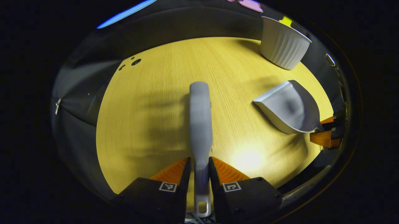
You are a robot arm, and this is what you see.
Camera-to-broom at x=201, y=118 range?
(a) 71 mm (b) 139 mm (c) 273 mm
(b) 139 mm
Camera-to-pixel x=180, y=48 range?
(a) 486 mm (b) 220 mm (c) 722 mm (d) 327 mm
(d) 327 mm
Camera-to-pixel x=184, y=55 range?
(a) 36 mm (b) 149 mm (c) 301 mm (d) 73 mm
(c) 301 mm
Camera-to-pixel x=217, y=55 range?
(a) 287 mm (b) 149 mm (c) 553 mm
(a) 287 mm
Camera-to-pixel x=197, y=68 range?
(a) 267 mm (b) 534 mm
(a) 267 mm
